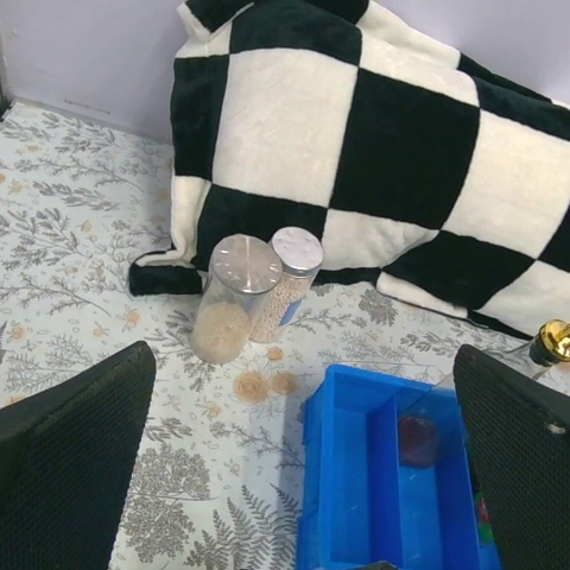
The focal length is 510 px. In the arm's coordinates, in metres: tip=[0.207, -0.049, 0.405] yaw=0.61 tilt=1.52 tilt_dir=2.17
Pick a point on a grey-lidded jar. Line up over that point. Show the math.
Grey-lidded jar: pixel (295, 244)
Spot straight below the gripper: (168, 567)
Offset right in the image ~ 0.066 m
Offset up in the image ~ 0.281 m
Image right, in the arm's axes = (cos(yaw), sin(yaw)) = (cos(0.61), sin(0.61)) = (0.820, 0.573)
Image up, in the arm's axes = (-sin(yaw), cos(yaw)) = (-0.573, 0.820)
Move = offset right * image right + offset up * image up = 0.066 * (0.820, 0.573) + 0.281 * (-0.573, 0.820) = (-0.107, 0.268) m
New position = tip + move = (0.207, -0.049) + (-0.107, 0.268) = (0.100, 0.219) m
Distance to move = sqrt((-0.107)**2 + 0.268**2) = 0.289 m
Lined up before the move (within 0.02 m)? 0.289 >= 0.02, so no
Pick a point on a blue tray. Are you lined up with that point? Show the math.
Blue tray: pixel (390, 511)
Spot straight below the gripper: (168, 567)
Offset right in the image ~ 0.203 m
Offset up in the image ~ 0.056 m
Image right, in the arm's axes = (cos(yaw), sin(yaw)) = (cos(0.61), sin(0.61)) = (0.820, 0.573)
Image up, in the arm's axes = (-sin(yaw), cos(yaw)) = (-0.573, 0.820)
Move = offset right * image right + offset up * image up = 0.203 * (0.820, 0.573) + 0.056 * (-0.573, 0.820) = (0.134, 0.162) m
New position = tip + move = (0.207, -0.049) + (0.134, 0.162) = (0.341, 0.113) m
Distance to move = sqrt(0.134**2 + 0.162**2) = 0.210 m
Lined up (within 0.02 m)? 0.210 >= 0.02, so no
